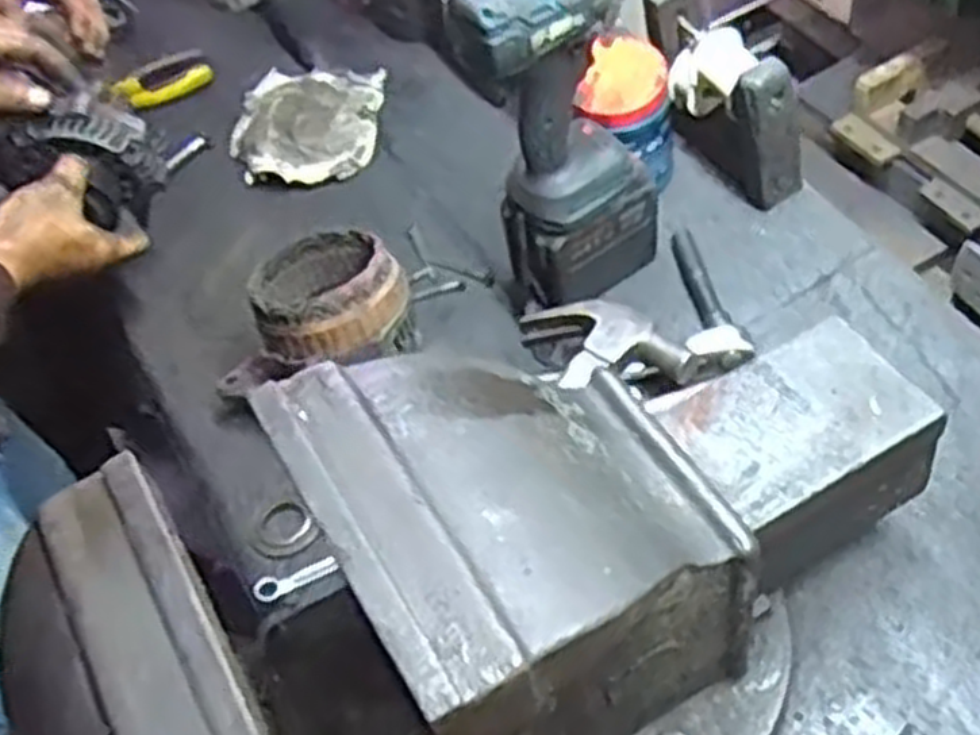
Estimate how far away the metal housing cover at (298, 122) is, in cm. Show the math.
Edges: (231, 133), (379, 133)
True size ≈ 14.4 cm
Size in the image = 379 - 231 = 148 px
Focal length ≈ 1070 px
Distance from the camera = focal length * true size / size in the image = 1070 * 14.4 / 148 = 104.1 cm
